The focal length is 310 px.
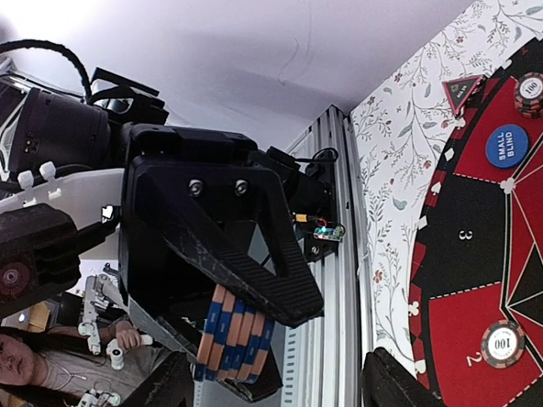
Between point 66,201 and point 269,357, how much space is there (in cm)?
11.1

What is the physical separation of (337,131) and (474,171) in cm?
31.0

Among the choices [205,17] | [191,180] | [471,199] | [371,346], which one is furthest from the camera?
[205,17]

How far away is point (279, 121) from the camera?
0.661m

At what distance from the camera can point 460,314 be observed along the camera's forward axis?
0.232 meters

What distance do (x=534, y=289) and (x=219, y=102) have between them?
61.8 cm

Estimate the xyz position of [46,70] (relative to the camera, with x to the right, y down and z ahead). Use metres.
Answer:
(-0.522, -0.310, 0.550)

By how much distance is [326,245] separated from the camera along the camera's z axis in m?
0.439

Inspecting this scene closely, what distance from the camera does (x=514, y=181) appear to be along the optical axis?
0.227 meters

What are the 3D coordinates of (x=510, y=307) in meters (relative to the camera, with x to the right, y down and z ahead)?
(0.194, 0.084, 0.193)

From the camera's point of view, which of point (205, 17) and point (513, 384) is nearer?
point (513, 384)

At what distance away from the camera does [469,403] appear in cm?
18.5

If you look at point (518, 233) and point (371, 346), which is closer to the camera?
point (518, 233)

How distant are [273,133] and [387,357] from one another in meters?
0.646

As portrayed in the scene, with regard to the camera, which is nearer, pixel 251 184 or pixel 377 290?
pixel 251 184

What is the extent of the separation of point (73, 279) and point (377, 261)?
323 millimetres

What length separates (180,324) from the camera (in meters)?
0.123

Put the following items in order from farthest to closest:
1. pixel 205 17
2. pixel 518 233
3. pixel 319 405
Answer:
pixel 205 17
pixel 319 405
pixel 518 233

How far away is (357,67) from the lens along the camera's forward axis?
525mm

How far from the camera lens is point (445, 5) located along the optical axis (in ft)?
1.283

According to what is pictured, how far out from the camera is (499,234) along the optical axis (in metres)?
0.227

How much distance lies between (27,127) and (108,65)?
1.761 feet

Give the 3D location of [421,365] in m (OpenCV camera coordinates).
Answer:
(0.141, 0.152, 0.243)
